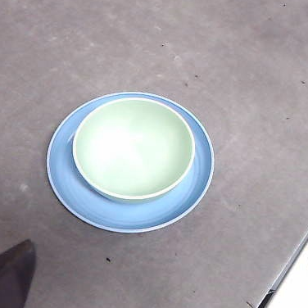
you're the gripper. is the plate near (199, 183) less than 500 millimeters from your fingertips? yes
